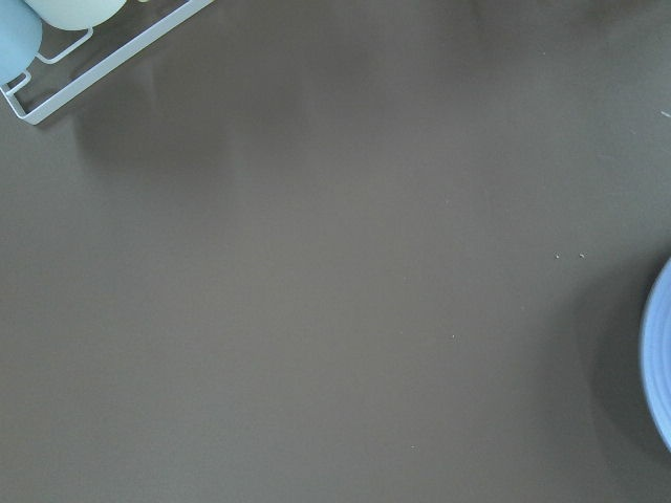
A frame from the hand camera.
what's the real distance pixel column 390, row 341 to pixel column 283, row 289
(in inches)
3.4 in
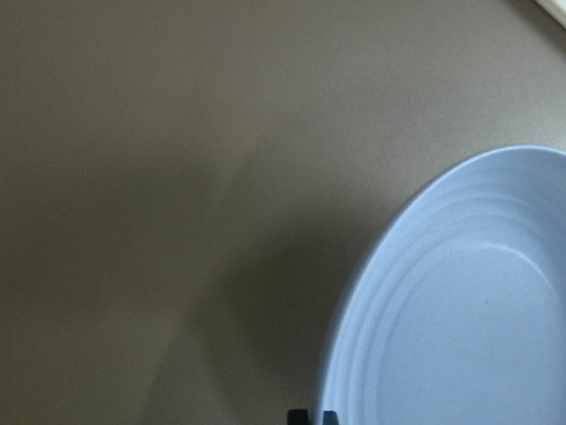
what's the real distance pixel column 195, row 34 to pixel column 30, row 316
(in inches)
5.5 in
